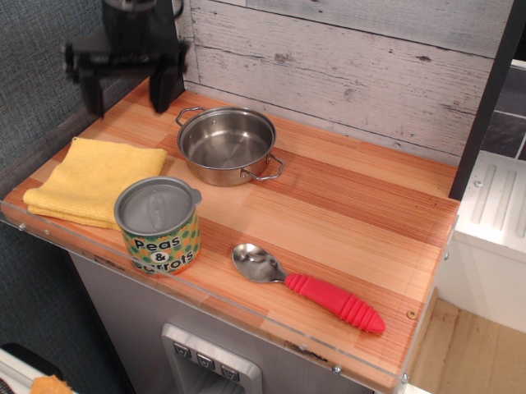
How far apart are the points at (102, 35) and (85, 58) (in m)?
0.024
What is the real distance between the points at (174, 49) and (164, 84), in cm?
3.2
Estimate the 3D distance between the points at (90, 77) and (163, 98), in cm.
6.6
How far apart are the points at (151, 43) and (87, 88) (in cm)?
6.4
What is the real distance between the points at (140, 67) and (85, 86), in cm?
4.8
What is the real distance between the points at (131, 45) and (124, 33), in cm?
1.2
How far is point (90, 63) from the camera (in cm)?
39.8
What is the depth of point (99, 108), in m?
0.425
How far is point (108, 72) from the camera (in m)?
0.411
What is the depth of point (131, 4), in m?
0.362
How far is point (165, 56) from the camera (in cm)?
42.5
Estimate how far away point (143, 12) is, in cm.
36.8
